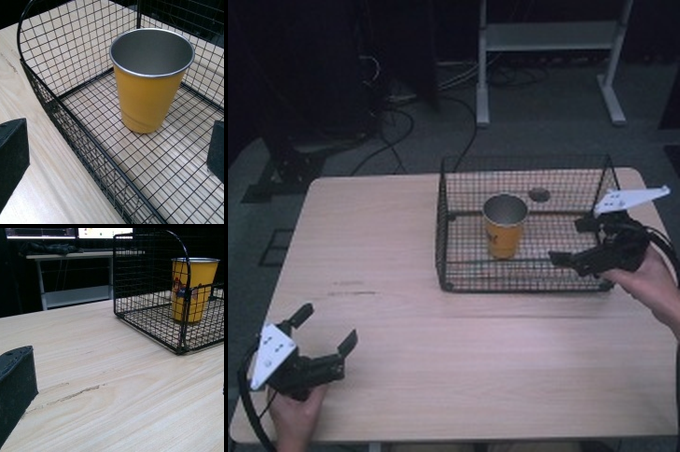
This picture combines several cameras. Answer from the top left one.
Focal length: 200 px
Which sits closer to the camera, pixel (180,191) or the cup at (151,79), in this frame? The cup at (151,79).
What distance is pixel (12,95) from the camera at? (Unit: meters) 0.35 m.
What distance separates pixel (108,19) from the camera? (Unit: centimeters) 51 cm.
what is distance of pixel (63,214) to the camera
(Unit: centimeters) 23 cm.
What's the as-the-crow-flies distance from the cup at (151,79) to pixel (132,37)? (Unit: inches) 3 in.
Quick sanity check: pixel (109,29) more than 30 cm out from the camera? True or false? True.
